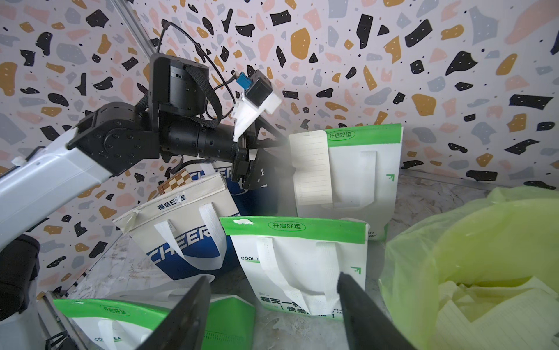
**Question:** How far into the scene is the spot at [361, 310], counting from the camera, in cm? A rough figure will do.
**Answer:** about 7 cm

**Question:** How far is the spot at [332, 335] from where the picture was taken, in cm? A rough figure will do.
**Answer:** about 38 cm

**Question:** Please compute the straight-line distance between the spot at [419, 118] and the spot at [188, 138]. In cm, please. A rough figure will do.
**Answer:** about 52 cm

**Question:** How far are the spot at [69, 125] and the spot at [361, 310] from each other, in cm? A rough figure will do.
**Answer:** about 86 cm

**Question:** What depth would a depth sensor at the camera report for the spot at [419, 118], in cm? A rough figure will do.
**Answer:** about 48 cm

